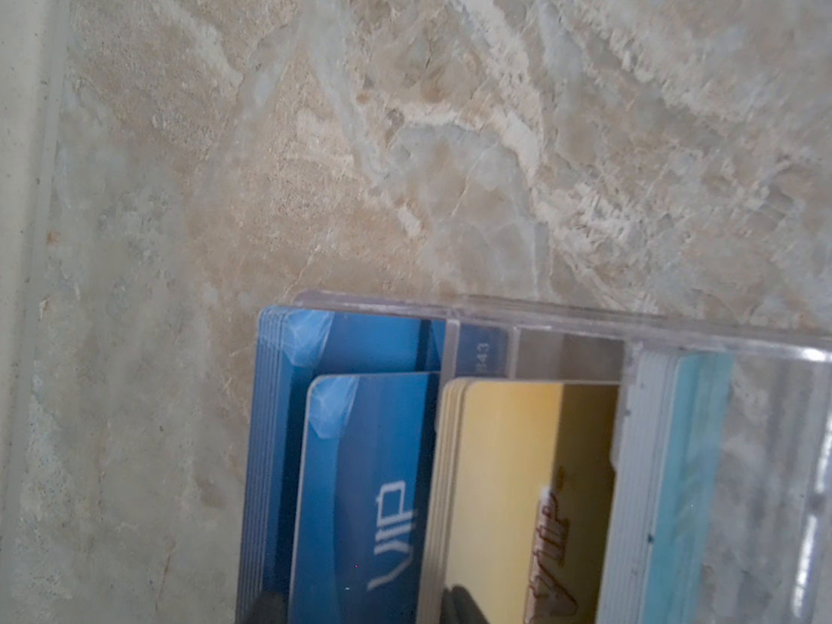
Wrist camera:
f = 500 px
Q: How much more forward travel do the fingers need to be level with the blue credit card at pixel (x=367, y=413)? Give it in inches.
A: 0.6 in
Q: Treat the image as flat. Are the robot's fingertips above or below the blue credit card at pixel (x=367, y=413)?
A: below
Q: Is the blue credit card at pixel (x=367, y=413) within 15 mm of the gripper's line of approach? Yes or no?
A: no
